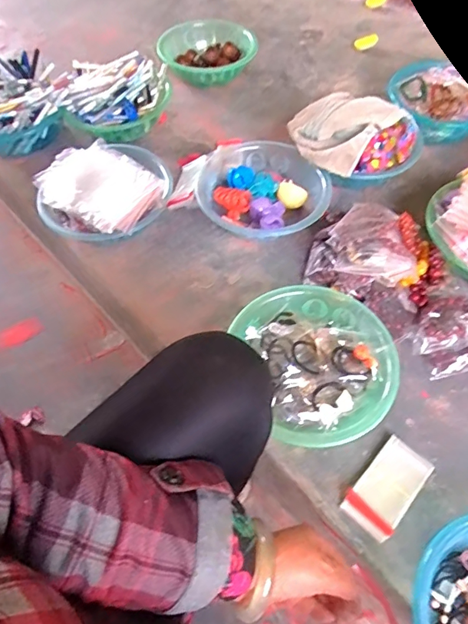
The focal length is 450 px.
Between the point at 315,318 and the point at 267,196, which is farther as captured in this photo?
the point at 267,196

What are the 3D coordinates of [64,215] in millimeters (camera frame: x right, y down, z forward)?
(-292, -166, 772)

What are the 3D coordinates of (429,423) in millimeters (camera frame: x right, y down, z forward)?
(280, 159, 639)

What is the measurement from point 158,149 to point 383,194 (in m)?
0.480

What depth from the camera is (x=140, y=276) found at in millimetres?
785

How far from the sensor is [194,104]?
101.1cm

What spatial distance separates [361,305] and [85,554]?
0.528 m

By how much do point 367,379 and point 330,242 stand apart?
235 mm

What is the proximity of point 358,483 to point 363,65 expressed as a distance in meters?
0.993

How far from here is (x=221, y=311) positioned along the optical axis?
29.75 inches

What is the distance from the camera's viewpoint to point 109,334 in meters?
0.942

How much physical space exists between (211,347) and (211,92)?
815 mm

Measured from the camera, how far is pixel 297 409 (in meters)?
0.619

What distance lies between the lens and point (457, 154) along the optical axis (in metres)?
0.958

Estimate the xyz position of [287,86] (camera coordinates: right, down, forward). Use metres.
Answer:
(0.126, -0.532, 1.061)

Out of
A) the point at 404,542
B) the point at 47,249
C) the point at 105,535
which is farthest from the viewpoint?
the point at 47,249

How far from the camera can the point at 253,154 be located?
0.865 metres

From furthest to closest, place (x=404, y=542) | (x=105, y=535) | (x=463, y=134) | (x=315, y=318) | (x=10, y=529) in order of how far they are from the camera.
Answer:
(x=463, y=134) > (x=315, y=318) > (x=404, y=542) > (x=105, y=535) > (x=10, y=529)

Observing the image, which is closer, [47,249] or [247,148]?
[247,148]

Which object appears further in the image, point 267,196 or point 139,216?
point 267,196

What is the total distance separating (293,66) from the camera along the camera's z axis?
1.100 m

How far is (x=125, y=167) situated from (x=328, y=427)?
54.6cm

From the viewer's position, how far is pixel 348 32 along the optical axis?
1.211m
